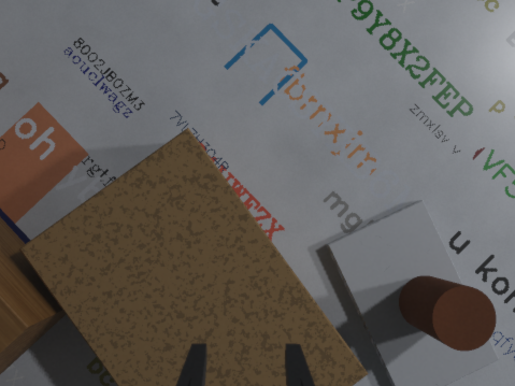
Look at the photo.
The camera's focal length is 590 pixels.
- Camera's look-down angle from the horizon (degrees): 86
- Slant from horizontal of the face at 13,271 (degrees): 90
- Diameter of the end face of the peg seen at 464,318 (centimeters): 3
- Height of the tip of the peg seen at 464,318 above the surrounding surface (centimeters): 5
